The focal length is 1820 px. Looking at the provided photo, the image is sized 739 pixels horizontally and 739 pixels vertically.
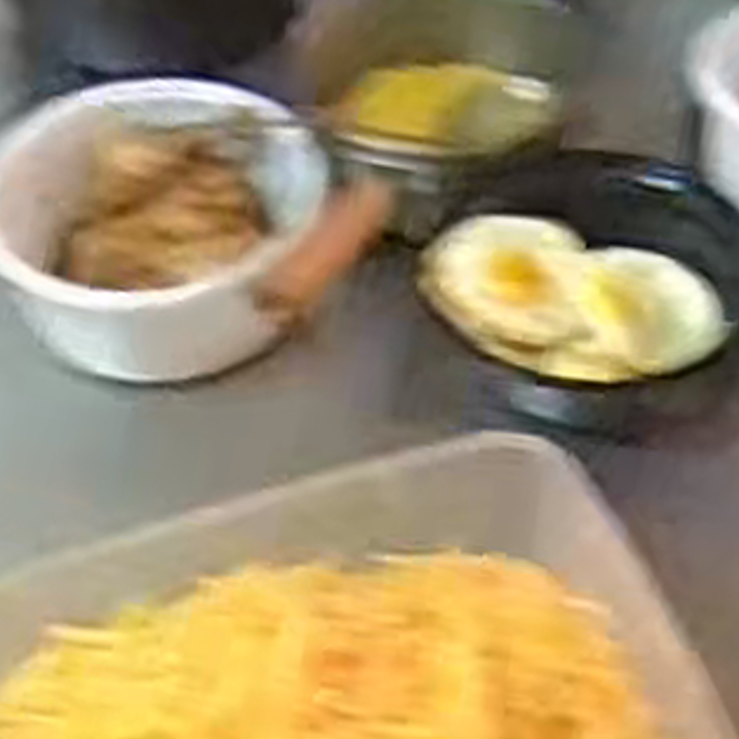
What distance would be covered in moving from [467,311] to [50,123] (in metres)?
0.231

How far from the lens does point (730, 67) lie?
953 mm

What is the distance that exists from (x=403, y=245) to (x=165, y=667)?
1.036 ft

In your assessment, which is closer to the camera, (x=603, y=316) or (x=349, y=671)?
(x=349, y=671)

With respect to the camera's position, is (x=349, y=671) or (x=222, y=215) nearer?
(x=349, y=671)

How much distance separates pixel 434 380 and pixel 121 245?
0.589ft

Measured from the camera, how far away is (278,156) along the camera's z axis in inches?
37.21

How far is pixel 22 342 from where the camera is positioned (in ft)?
3.040

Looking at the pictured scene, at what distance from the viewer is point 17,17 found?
1111mm

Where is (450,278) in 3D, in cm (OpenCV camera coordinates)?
(4.0, -4.4, 88.8)

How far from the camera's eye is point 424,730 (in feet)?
2.182

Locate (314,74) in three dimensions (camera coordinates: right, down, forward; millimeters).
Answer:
(-30, -163, 1022)

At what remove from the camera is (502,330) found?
0.878 m

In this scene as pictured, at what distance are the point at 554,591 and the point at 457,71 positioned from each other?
370 millimetres

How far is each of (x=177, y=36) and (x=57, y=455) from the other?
1.022 feet

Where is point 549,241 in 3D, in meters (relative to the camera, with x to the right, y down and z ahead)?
(0.090, -0.064, 0.916)

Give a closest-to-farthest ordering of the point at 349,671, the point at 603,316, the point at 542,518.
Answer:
the point at 349,671 → the point at 542,518 → the point at 603,316

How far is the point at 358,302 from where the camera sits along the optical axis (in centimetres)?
91.7

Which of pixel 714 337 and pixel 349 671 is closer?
pixel 349 671

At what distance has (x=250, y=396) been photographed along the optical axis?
91.8cm

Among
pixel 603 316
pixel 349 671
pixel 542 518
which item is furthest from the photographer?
pixel 603 316

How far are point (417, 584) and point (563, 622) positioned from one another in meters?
0.063

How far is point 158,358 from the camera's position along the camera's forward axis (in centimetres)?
90.9
